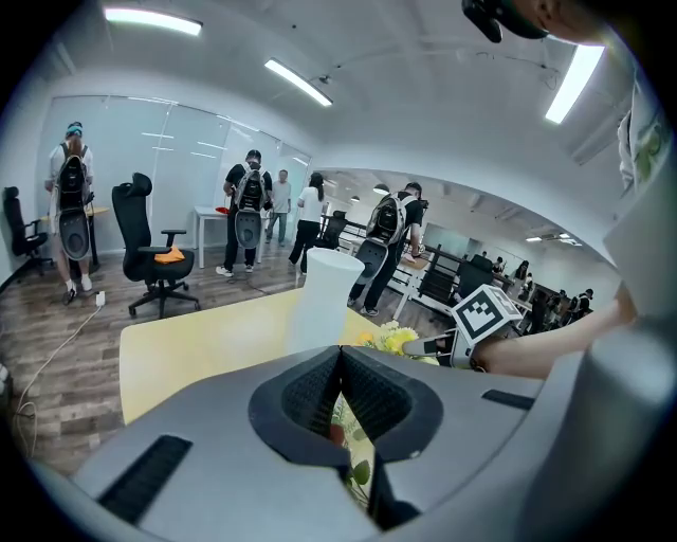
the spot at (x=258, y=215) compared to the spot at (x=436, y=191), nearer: spot at (x=258, y=215)
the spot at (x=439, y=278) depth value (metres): 2.83
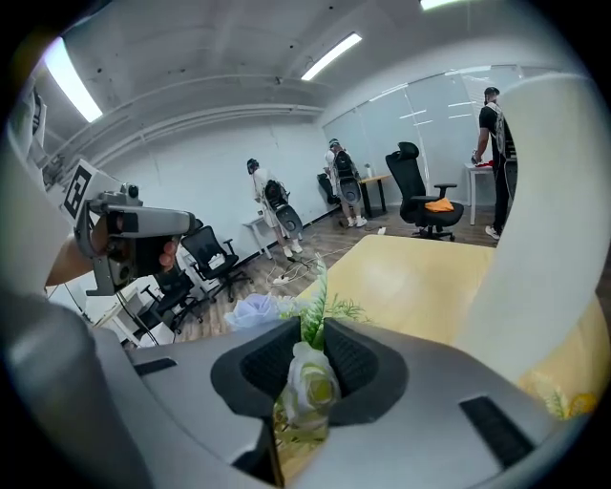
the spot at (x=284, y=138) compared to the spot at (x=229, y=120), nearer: spot at (x=229, y=120)
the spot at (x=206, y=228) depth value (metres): 2.04
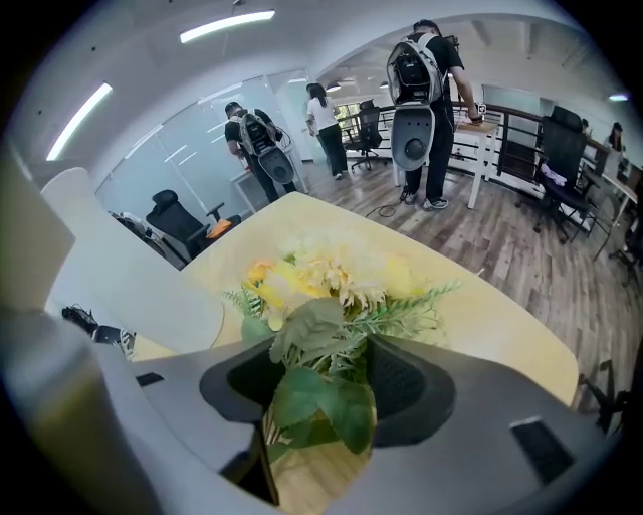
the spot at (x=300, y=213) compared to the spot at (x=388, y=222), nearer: spot at (x=300, y=213)
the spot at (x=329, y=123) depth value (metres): 2.06
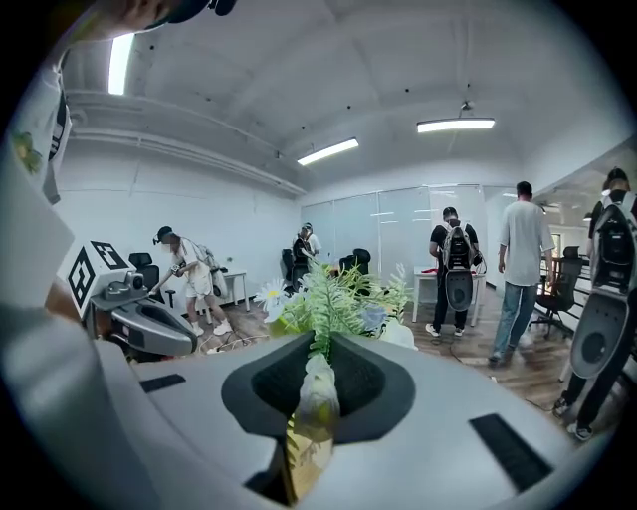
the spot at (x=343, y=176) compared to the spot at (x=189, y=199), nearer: spot at (x=189, y=199)
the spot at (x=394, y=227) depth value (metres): 3.20
